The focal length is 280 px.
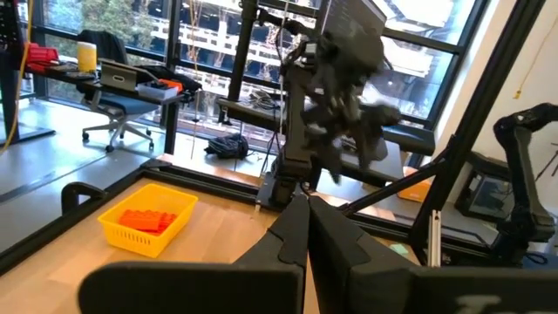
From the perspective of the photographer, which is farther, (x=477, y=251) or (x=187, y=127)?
(x=187, y=127)

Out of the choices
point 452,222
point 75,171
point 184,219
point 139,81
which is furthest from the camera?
point 452,222

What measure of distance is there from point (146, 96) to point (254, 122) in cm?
112.7

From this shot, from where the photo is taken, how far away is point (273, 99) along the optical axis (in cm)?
133.9

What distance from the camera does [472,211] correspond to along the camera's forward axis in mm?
3185

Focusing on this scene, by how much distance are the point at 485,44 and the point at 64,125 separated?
4.484 metres

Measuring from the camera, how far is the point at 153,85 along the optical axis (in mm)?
1991

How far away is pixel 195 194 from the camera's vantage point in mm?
727

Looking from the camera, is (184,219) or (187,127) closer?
(184,219)

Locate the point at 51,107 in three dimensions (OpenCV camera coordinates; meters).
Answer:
(-2.870, -0.648, 3.467)

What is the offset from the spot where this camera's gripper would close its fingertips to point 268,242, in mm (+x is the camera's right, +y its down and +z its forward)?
(-13, 1, -41)

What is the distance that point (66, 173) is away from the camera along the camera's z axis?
2282 mm

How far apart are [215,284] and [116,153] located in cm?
323.3

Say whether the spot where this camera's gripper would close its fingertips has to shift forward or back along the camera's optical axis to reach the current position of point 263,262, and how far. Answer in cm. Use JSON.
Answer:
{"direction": "back", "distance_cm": 5.1}

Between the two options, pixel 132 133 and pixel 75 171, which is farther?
pixel 132 133

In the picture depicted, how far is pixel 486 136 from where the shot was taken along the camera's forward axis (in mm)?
2945

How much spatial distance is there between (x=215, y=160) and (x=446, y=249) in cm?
258.6

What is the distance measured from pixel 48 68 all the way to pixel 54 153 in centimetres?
96.5

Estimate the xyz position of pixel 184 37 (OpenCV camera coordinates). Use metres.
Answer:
(-1.163, -1.456, 3.349)

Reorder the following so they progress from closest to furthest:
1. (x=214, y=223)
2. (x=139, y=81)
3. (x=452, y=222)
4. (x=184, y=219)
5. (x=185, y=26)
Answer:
(x=184, y=219), (x=214, y=223), (x=139, y=81), (x=452, y=222), (x=185, y=26)

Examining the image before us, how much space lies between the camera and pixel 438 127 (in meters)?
3.252

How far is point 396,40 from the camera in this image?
3226mm

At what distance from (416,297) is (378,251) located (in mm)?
28

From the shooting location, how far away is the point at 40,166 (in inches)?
90.17

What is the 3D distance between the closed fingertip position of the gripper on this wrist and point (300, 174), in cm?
59.0

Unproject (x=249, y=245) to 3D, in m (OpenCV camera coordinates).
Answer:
(-0.067, 0.180, 0.593)

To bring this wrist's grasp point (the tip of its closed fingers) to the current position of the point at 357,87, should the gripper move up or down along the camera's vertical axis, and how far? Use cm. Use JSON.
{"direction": "up", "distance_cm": 13.7}
